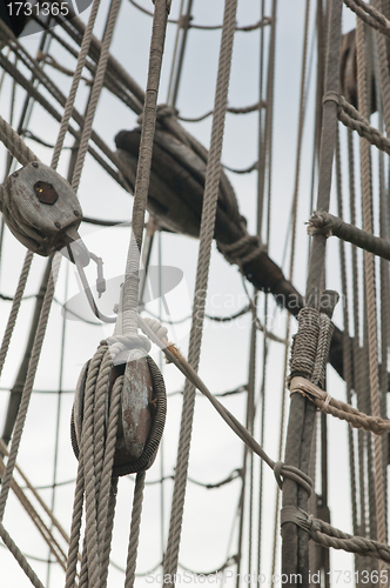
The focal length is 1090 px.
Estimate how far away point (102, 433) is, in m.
1.88
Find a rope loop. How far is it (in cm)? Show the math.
Location: (291, 475)
Opposite edges: (274, 467), (311, 486)
Span in pixels = √((311 - 274)² + (486 - 467)²) = 42 px
Physical span ≈ 8.0 cm
Distance from the camera = focal length · physical span / span in pixels = 1090 · 8.0 / 42 = 207.6 cm
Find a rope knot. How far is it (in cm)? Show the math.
Location: (306, 342)
Opposite edges: (300, 374), (310, 308)
Span in pixels = √((310 - 300)² + (374 - 308)²) = 67 px
Physical span ≈ 13.5 cm
Distance from the camera = focal length · physical span / span in pixels = 1090 · 13.5 / 67 = 219.6 cm
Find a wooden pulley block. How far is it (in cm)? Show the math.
Location: (130, 412)
Opposite edges: (126, 474), (133, 349)
Span in pixels = √((133 - 126)² + (474 - 349)²) = 125 px
Physical span ≈ 22.1 cm
Distance from the camera = focal length · physical span / span in pixels = 1090 · 22.1 / 125 = 192.7 cm
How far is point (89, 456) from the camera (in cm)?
187.3
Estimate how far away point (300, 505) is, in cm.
207.0
